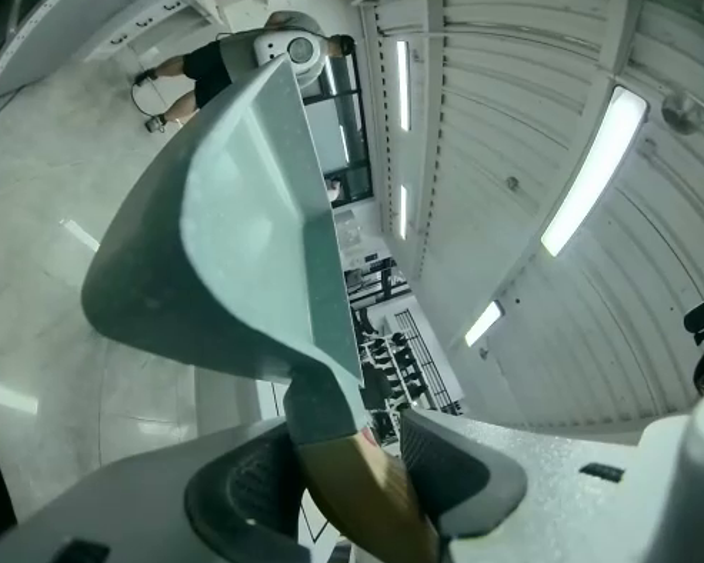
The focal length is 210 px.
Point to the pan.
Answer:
(236,232)

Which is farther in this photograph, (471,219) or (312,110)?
(312,110)

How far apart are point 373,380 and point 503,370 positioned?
6.860 ft

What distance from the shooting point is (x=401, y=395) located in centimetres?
330.7

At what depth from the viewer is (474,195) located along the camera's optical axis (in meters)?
2.411

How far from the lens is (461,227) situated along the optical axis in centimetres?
291.9

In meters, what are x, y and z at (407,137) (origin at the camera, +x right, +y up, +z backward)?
(0.927, 2.462, -3.338)

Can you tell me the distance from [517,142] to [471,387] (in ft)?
13.714

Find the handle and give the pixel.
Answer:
(363, 497)

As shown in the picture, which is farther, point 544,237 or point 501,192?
point 501,192

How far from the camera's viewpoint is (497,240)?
227.7cm

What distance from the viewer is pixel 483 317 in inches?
94.71

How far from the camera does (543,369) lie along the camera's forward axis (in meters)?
1.901

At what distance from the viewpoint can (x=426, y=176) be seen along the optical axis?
312.5 cm

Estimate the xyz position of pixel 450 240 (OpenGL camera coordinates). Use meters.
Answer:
(1.592, 0.688, -3.346)

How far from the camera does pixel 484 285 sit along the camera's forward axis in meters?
2.750

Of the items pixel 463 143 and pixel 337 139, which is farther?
pixel 337 139

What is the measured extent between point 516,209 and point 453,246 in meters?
1.451

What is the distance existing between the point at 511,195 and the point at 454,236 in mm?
1354
